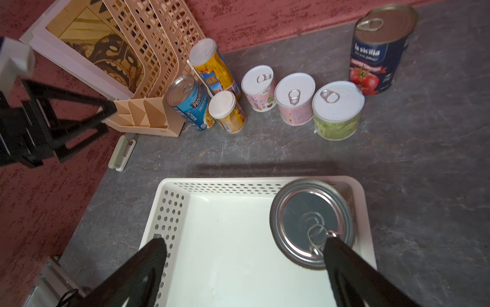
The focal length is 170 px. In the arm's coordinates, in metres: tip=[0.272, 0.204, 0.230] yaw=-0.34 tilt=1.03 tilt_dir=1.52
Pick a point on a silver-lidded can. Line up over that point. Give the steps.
Silver-lidded can: pixel (310, 210)
Going straight down, the gripper lands at: (287, 250)
Offset right in the image ≈ 0.030 m
Offset up in the image ≈ 0.036 m
Image right, in the arm's axes = (cos(yaw), sin(yaw)) = (cos(-0.34), sin(-0.34)) = (0.943, -0.333)
Image up, in the arm's axes = (-sin(yaw), cos(yaw)) = (0.333, 0.943)
Move = offset right * image right + offset up * image up = 0.030 * (0.943, -0.333) + 0.036 * (0.333, 0.943) = (0.040, 0.024) m
Goal = tip + move = (0.272, 0.204) + (0.040, 0.024) = (0.312, 0.228) m
Distance to move = sqrt(0.040^2 + 0.024^2) = 0.047 m
Lined up before the move (within 0.02 m)? 0.047 >= 0.02, so no
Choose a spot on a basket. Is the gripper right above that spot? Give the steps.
Basket: pixel (227, 265)
Going straight down, the gripper lands at: (287, 250)
Offset right in the image ≈ -0.133 m
Offset up in the image ≈ -0.023 m
Image right, in the arm's axes = (cos(yaw), sin(yaw)) = (cos(-0.34), sin(-0.34)) = (0.943, -0.333)
Image up, in the arm's axes = (-sin(yaw), cos(yaw)) = (0.333, 0.943)
Move = offset right * image right + offset up * image up = -0.133 * (0.943, -0.333) + (-0.023) * (0.333, 0.943) = (-0.133, 0.023) m
Goal = tip + move = (0.272, 0.204) + (-0.133, 0.023) = (0.139, 0.227) m
Distance to move = sqrt((-0.133)^2 + 0.023^2) = 0.135 m
Lined up (within 0.02 m)? 0.135 >= 0.02, so no
